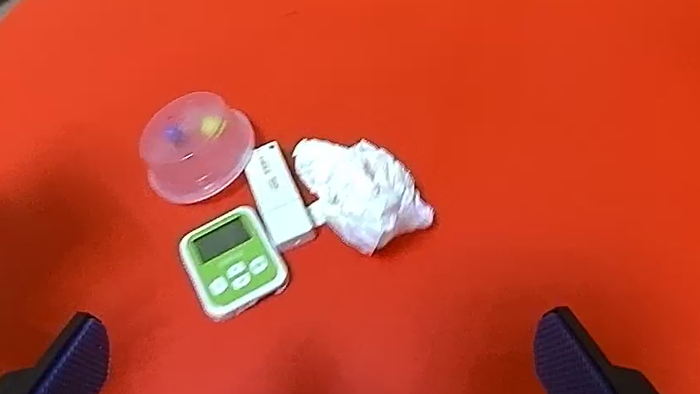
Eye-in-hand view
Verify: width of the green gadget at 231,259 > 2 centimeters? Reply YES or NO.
YES.

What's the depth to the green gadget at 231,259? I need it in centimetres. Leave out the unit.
22.8

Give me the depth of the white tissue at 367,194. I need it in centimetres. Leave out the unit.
20.9

